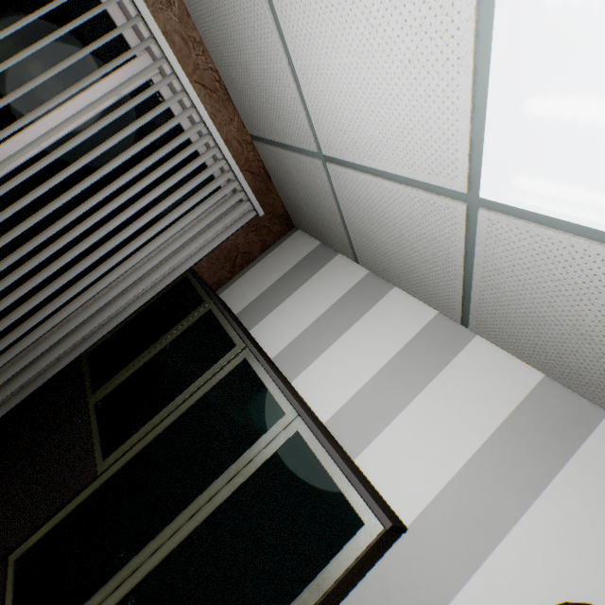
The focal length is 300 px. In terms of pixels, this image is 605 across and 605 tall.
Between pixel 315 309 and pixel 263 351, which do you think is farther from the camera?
pixel 315 309

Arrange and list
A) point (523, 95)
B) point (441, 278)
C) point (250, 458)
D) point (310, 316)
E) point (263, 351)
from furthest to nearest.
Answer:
point (310, 316)
point (263, 351)
point (441, 278)
point (250, 458)
point (523, 95)

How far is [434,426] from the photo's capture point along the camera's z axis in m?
1.69

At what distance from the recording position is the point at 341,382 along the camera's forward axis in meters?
2.04

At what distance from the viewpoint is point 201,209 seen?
97.7 inches

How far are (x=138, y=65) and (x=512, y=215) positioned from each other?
7.99 ft

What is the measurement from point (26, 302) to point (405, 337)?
2.68m

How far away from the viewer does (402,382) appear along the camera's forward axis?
1.90 metres

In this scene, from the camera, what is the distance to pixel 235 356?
179 centimetres

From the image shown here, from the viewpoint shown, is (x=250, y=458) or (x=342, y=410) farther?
(x=342, y=410)

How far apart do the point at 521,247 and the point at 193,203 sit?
2189 millimetres

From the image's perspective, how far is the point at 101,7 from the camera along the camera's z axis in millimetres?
1640

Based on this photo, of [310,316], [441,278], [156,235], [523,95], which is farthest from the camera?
[156,235]

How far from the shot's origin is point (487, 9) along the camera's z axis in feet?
2.58

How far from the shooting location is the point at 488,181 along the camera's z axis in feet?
3.62

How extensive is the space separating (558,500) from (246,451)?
55.7 inches

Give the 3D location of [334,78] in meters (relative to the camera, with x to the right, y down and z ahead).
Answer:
(0.14, -1.00, 1.35)

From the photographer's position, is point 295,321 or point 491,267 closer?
point 491,267

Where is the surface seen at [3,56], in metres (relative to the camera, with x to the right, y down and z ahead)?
(-1.71, -1.41, 1.73)

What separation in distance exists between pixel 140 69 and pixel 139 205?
0.89 meters

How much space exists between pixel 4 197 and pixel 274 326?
6.71ft

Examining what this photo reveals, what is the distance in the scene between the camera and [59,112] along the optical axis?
192 centimetres

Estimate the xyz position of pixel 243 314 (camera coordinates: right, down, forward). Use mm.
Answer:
(-541, 108, 2771)
